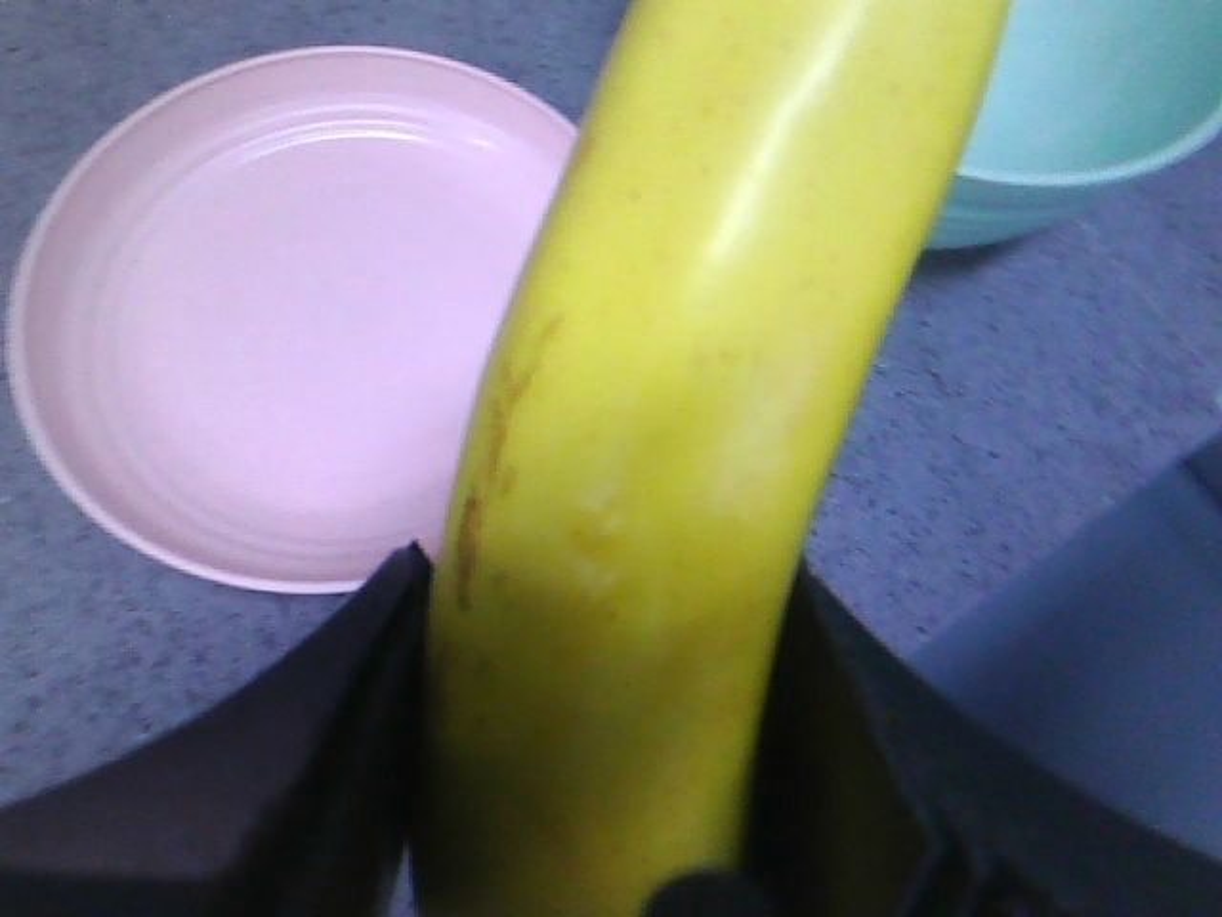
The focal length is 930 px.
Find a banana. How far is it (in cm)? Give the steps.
Location: (690, 440)
Edges: (483, 382), (820, 492)
Apparent size = √((820 - 483)² + (492 - 382)²) = 354 px
True size ≈ 3.6 cm
Depth = focal length × true size / apparent size = 930 × 3.6 / 354 = 9.5 cm
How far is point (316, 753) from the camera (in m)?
0.072
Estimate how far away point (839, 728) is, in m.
0.087
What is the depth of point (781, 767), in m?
0.100
